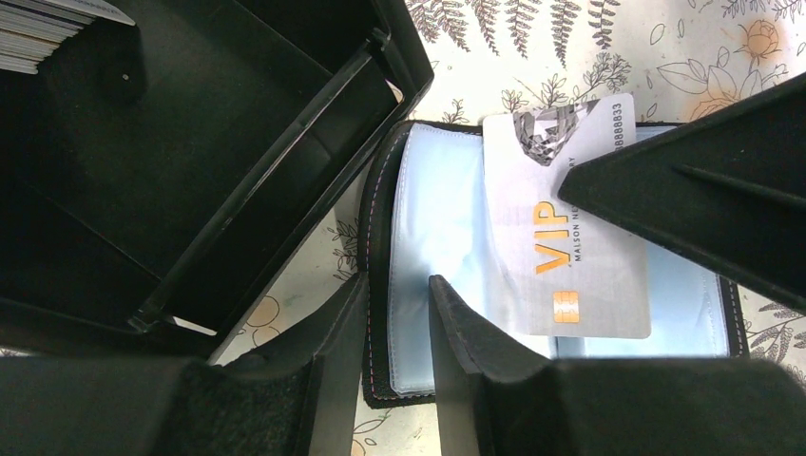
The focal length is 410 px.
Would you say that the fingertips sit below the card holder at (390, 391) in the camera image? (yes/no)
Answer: no
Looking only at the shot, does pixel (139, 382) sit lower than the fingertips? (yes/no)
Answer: yes
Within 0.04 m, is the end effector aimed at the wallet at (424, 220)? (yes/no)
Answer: yes
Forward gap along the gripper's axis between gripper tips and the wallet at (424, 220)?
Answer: 1.6 cm
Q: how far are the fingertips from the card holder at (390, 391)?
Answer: 3.8 cm
